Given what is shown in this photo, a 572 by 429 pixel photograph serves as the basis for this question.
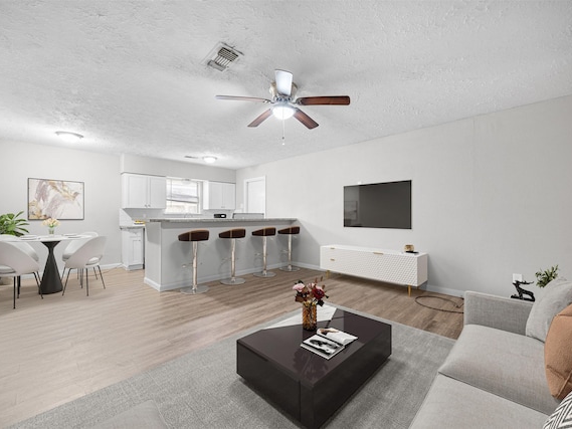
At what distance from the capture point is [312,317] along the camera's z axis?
6.59ft

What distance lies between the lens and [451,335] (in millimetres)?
2539

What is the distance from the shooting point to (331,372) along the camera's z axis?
59.1 inches

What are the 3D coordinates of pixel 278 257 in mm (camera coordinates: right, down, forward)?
(-142, 961, 5824)

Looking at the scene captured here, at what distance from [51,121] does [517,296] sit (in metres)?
6.22

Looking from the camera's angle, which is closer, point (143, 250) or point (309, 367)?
point (309, 367)

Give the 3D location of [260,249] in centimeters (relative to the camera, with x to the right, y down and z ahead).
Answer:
(-51, 74, 550)

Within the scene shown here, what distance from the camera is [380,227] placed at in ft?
15.3

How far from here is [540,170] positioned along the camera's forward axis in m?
3.13

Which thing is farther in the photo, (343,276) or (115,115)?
(343,276)

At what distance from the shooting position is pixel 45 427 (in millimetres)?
1510

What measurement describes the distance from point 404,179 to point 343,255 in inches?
65.7

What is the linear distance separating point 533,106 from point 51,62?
17.3ft

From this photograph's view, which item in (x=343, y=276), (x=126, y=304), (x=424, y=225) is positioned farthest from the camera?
(x=343, y=276)

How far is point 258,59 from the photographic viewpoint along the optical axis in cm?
234

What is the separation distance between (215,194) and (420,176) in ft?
17.4

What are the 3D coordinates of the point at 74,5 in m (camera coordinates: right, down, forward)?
(-1.40, -1.39, 1.79)

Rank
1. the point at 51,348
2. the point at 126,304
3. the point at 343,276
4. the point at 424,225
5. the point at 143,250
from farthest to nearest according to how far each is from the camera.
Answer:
the point at 143,250 → the point at 343,276 → the point at 424,225 → the point at 126,304 → the point at 51,348

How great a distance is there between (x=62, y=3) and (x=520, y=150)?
4750 mm

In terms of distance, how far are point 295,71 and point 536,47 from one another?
2.05 metres

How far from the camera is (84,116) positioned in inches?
146

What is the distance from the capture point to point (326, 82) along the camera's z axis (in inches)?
107
